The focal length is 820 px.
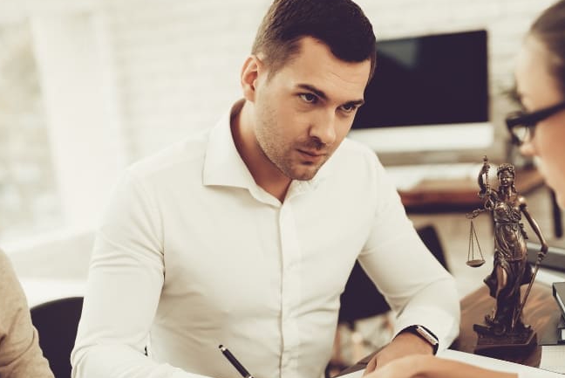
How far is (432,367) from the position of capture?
3.75 feet

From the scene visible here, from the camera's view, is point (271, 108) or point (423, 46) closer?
point (271, 108)

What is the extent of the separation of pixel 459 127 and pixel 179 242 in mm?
2544

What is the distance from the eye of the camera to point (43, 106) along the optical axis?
4.37 meters

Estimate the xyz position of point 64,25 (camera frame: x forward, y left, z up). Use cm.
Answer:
(446, 117, 87)

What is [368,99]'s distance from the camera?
13.4ft

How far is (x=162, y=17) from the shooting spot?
4489mm

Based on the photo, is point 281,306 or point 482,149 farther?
point 482,149

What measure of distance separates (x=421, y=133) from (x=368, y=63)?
8.02 feet

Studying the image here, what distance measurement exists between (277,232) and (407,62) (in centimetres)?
240

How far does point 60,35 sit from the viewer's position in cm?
444

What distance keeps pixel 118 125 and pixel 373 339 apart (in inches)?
72.2

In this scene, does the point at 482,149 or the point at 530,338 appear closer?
the point at 530,338

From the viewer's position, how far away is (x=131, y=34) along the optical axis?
4569 mm

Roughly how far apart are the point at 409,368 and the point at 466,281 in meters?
3.20

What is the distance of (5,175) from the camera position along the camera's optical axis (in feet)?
13.5

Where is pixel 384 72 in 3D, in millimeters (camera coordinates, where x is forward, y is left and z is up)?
(3995, -494, 559)

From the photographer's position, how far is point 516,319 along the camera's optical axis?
156cm

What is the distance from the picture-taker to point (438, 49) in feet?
12.8

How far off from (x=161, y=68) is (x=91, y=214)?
0.89 meters

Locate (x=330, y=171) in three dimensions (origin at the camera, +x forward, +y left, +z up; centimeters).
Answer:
(184, -11, 4)
